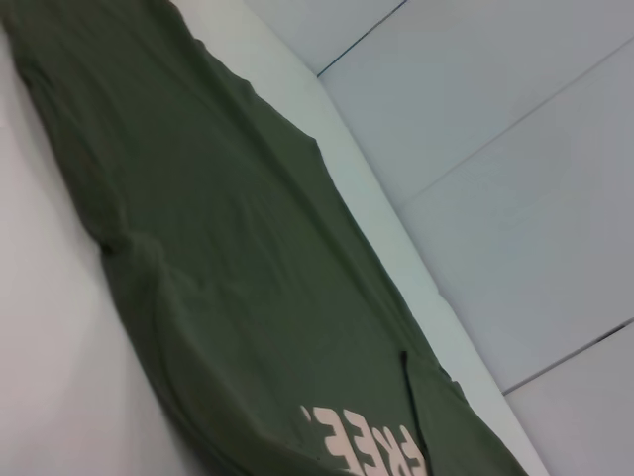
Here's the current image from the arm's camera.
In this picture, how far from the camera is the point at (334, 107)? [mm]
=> 1270 mm
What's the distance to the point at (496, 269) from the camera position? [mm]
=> 1003 mm
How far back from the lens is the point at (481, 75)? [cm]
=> 112.5 cm
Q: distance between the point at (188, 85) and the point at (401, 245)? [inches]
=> 20.3 in
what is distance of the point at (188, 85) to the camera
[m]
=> 0.577 m
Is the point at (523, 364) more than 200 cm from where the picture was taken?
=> no
